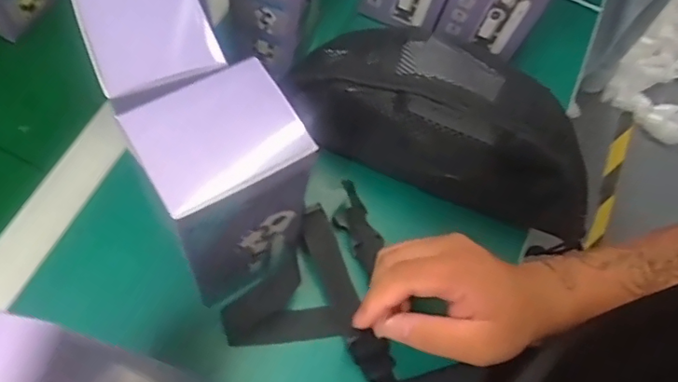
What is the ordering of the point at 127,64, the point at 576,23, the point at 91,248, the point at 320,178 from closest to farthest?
the point at 127,64
the point at 91,248
the point at 320,178
the point at 576,23

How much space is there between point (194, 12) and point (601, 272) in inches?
13.32

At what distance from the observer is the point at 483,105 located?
42.7cm

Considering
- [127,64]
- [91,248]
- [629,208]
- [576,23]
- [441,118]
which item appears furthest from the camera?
[629,208]

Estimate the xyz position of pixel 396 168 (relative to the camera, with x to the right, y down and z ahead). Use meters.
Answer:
(0.047, -0.019, 0.450)

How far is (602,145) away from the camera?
1427 mm

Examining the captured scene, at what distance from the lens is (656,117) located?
1.446 meters

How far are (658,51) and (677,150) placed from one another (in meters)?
0.275

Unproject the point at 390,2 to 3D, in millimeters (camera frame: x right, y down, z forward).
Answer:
(49, -183, 530)

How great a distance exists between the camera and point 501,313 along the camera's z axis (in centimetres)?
37.2

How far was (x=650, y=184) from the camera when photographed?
1.463 m

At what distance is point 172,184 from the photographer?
9.82 inches

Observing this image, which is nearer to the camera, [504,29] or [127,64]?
[127,64]

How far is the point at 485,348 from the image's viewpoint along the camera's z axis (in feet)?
1.216

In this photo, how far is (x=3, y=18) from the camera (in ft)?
1.537

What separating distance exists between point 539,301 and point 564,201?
9.6 centimetres

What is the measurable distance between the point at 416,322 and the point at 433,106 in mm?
162

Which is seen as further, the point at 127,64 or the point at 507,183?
the point at 507,183

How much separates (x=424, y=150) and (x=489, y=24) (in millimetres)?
168

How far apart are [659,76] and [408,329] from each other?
145.1cm

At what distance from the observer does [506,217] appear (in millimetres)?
458

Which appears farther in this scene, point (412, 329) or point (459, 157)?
point (459, 157)

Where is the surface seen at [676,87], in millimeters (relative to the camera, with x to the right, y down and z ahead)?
(903, -279, 1517)
